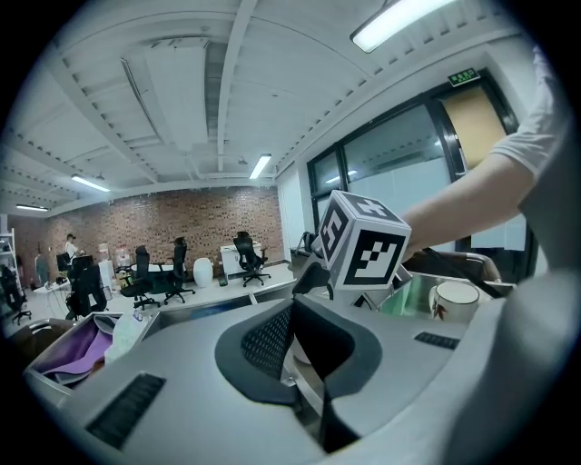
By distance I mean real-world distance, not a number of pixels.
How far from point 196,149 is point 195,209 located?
1593 mm

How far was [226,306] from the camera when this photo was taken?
0.834 ft

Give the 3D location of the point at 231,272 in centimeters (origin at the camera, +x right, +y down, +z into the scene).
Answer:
(-149.3, 102.9, 315.2)

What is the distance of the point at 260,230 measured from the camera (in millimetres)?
3889

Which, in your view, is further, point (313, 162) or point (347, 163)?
point (313, 162)

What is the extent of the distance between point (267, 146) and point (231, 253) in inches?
100.64

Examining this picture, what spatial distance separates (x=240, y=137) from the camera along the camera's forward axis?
2.112m

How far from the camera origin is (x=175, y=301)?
200.2 cm

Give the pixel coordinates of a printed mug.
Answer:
(454, 300)

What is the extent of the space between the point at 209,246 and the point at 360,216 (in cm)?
388.7

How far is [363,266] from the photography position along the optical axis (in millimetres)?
112

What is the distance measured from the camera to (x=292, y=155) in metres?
2.940

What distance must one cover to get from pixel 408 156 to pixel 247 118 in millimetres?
2378

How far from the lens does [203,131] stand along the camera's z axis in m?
1.407

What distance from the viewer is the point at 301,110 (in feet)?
5.550

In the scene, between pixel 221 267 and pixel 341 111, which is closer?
pixel 341 111

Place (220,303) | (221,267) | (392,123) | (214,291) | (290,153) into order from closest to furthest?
(220,303) < (392,123) < (214,291) < (290,153) < (221,267)

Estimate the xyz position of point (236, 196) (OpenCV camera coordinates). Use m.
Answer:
(-1.536, -0.960, 3.553)
